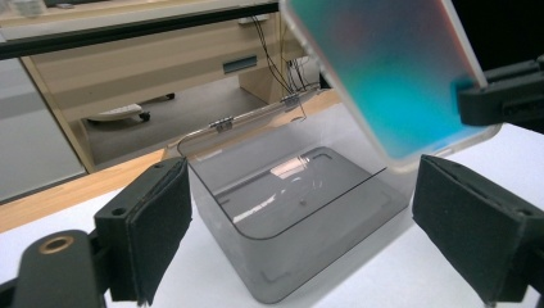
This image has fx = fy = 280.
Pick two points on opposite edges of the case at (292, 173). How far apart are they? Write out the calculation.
True span ~ 19.3 cm
Edge pixels: (252, 113), (345, 252)
Apparent span = sqrt((345 - 252)**2 + (252 - 113)**2) = 167 px
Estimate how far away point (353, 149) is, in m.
0.401
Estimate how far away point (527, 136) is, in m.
0.440
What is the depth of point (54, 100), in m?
1.138
